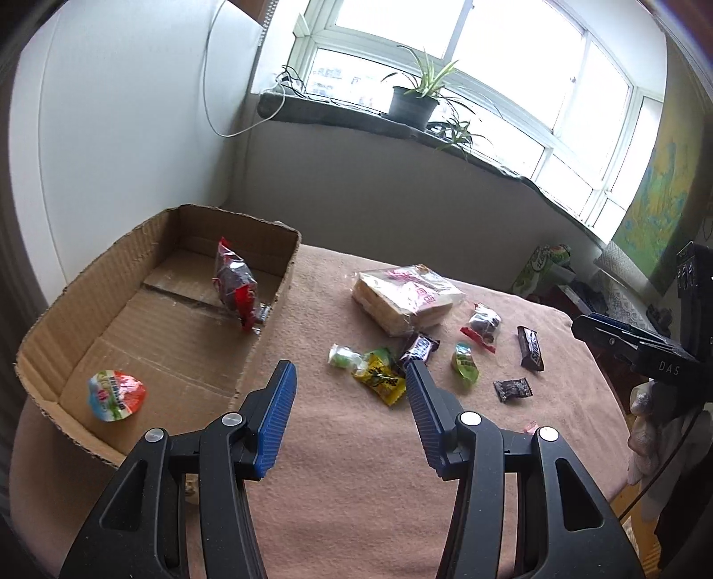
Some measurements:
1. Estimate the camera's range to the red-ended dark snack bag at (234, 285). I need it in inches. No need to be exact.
approx. 8 inches
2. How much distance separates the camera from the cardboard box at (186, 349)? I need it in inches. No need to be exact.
approx. 8 inches
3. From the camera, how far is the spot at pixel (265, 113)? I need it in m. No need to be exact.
approx. 0.58 metres
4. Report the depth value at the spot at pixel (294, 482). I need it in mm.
approx. 152 millimetres
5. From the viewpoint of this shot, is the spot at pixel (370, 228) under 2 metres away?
yes
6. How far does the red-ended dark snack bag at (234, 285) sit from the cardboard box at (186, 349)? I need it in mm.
approx. 71 millimetres
